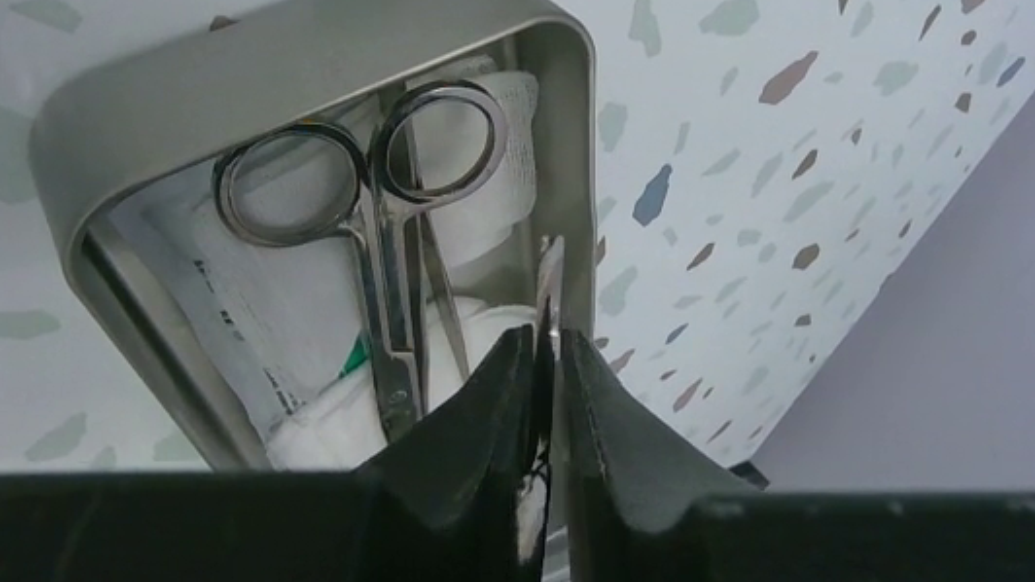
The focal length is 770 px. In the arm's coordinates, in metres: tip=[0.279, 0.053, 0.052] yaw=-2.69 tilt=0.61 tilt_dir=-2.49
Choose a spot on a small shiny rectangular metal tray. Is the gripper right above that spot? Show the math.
Small shiny rectangular metal tray: pixel (168, 108)
Going straight down, the gripper lands at: (457, 247)
Error right in the image: about -0.045 m
Error up in the image: about 0.058 m
Image right, in the arm's axes = (cos(yaw), sin(yaw)) = (cos(-2.69), sin(-2.69)) = (-0.900, -0.436)
Image up, in the arm's axes = (-sin(yaw), cos(yaw)) = (0.436, -0.900)
Move = error right * image right + error up * image up = -0.045 * (-0.900, -0.436) + 0.058 * (0.436, -0.900) = (0.066, -0.033) m
New position = tip + move = (0.279, 0.053) + (0.066, -0.033) = (0.345, 0.020) m
Length of the move = sqrt(0.066^2 + (-0.033)^2) = 0.074 m
Lined up (within 0.02 m)? 0.074 >= 0.02, so no
